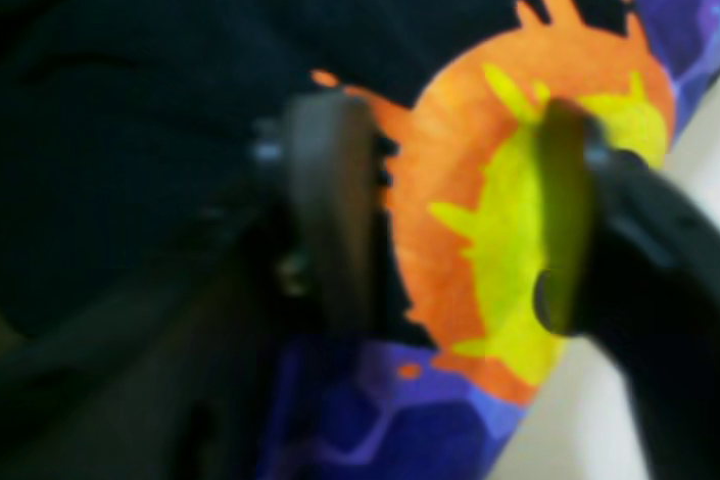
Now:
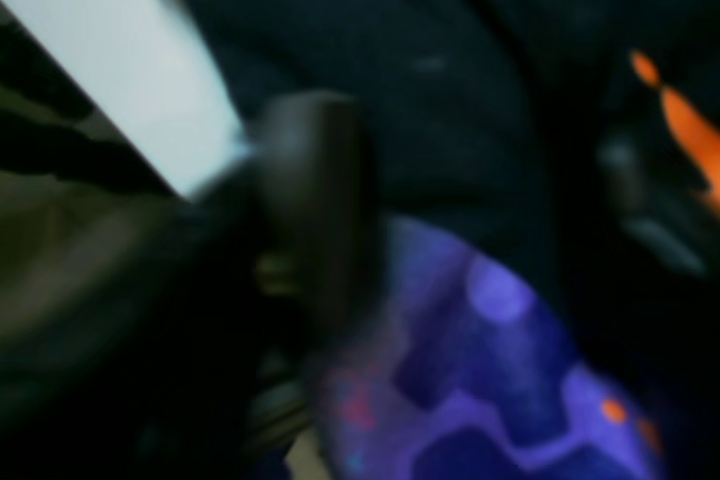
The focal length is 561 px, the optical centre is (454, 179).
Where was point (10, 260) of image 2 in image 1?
out of view
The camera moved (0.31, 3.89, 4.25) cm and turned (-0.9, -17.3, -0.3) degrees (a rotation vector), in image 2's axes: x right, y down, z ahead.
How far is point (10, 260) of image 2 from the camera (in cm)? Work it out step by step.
In image 1: out of view, so can't triangulate
Depth by eye ≈ 122.2 cm
